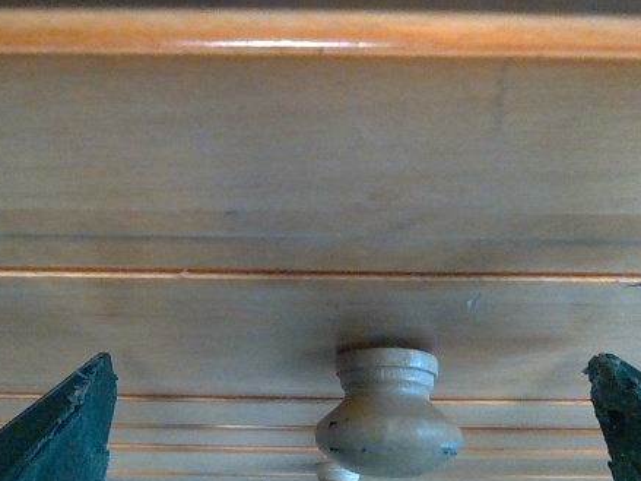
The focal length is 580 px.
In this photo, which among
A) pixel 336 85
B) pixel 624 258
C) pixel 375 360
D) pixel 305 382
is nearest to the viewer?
pixel 336 85

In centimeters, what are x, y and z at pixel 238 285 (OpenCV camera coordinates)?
(-1.1, 0.6, 8.1)

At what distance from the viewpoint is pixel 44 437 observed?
0.244 ft

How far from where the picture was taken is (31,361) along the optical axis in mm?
110

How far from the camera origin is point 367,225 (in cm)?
6.7

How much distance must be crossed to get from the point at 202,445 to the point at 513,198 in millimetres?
154

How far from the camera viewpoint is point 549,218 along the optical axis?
66mm

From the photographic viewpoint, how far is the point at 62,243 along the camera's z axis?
71mm

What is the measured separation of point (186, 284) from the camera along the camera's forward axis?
0.081 m

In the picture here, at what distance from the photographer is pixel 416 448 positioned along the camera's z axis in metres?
0.096

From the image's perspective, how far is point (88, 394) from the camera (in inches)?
3.31

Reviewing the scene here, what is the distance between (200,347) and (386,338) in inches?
1.29

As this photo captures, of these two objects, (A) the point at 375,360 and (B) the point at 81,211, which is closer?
(B) the point at 81,211

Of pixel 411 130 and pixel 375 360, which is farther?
pixel 375 360

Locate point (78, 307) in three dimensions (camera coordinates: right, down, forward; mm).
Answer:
(-38, 10, 88)

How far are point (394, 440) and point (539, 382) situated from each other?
42 mm

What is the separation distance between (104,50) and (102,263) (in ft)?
0.119

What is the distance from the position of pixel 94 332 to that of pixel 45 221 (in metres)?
0.036

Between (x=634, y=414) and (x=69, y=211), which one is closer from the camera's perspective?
(x=69, y=211)

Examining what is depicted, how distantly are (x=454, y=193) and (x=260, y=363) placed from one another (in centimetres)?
6.3

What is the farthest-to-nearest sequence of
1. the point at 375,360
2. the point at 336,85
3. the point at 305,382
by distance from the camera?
the point at 305,382, the point at 375,360, the point at 336,85

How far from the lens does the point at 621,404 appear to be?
0.092 meters

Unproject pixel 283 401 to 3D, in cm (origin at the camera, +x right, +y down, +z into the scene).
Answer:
(-0.9, 3.8, 13.6)
